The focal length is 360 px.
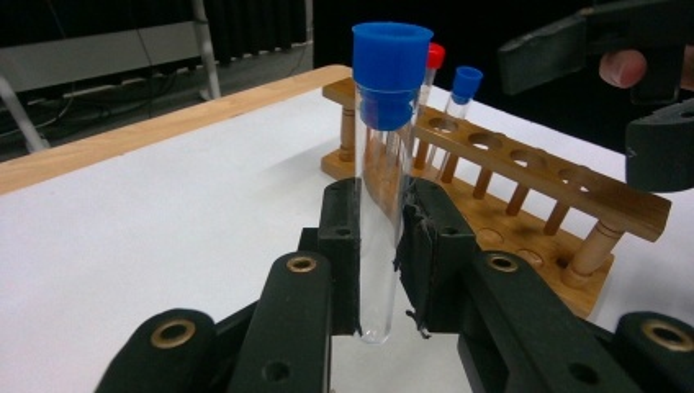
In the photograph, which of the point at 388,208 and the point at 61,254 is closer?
the point at 388,208

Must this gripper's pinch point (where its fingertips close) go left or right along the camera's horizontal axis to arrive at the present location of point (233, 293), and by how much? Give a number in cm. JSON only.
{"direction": "left", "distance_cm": 8.5}

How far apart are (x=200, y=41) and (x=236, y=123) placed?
4.667 ft

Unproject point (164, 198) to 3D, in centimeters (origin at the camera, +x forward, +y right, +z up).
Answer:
(30.2, -15.6, -0.1)

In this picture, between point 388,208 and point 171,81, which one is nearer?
point 388,208

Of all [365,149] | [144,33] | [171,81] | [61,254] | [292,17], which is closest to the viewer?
[365,149]

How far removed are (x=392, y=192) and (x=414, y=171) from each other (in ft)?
0.843

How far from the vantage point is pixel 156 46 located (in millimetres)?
1518

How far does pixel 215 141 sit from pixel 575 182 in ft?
1.070

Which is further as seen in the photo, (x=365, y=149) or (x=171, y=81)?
(x=171, y=81)

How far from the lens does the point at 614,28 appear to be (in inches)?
6.28

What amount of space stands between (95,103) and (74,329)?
1939 mm

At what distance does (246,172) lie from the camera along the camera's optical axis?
0.337 m

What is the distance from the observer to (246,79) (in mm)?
2040

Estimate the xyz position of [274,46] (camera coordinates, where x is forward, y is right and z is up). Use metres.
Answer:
(2.391, -0.492, 1.016)

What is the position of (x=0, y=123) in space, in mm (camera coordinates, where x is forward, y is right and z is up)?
(1548, -1516, 323)

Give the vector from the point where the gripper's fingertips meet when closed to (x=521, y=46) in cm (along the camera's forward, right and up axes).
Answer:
(5.8, 7.5, 8.1)

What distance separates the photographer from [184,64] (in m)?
2.045

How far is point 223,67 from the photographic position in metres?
2.165

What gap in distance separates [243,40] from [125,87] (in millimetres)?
744

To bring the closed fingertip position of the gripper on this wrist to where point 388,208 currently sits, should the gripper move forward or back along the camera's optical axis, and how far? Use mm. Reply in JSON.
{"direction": "back", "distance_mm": 33}

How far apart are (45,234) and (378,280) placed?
0.958ft

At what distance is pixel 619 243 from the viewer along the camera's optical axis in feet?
0.961

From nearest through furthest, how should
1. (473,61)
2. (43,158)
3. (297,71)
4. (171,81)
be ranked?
1. (43,158)
2. (473,61)
3. (171,81)
4. (297,71)

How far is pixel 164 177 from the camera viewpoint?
324 millimetres

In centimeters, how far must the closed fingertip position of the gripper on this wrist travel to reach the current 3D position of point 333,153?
23.8

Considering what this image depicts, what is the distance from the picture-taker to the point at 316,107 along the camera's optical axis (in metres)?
0.454
